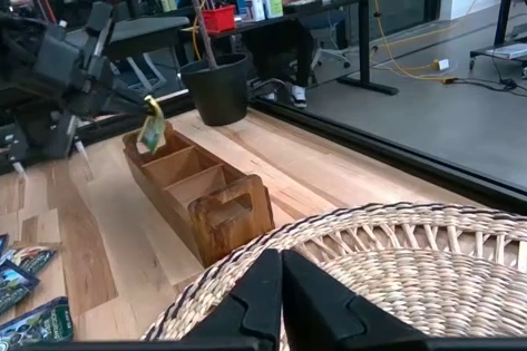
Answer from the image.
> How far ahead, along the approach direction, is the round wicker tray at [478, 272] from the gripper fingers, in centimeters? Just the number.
12.8
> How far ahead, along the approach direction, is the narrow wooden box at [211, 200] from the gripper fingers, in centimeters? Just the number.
19.8
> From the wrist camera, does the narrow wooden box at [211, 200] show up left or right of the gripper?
left
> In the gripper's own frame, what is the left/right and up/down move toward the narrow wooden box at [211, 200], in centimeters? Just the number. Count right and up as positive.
(-4.6, -5.4)
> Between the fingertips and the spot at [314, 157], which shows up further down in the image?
the fingertips
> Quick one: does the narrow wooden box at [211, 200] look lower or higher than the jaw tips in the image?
higher
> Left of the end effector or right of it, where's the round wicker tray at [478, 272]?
right
